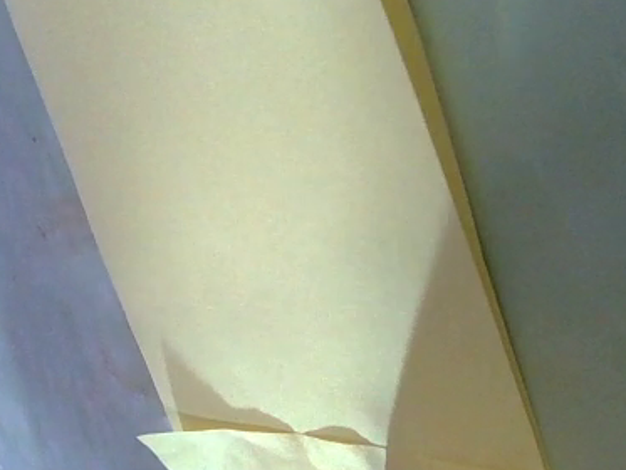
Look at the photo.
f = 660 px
Let me know the depth of the paper at pixel column 235, row 138.
Estimated at 0.093 metres.
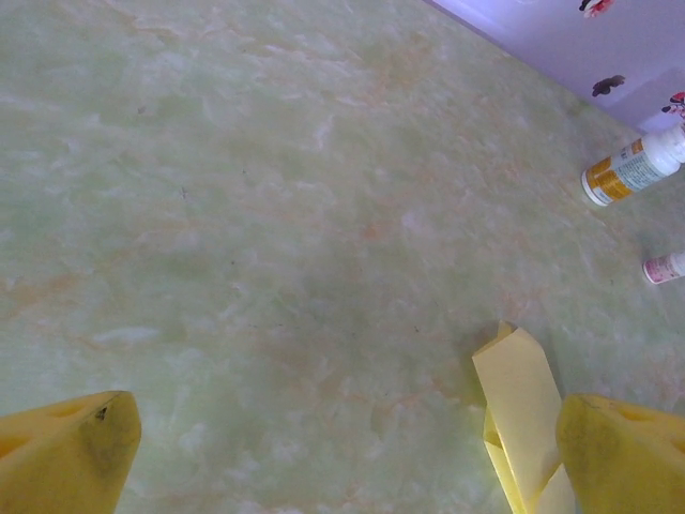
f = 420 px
Let me know the depth of the vial at pixel column 664, row 269.
Estimated at 0.478 metres.
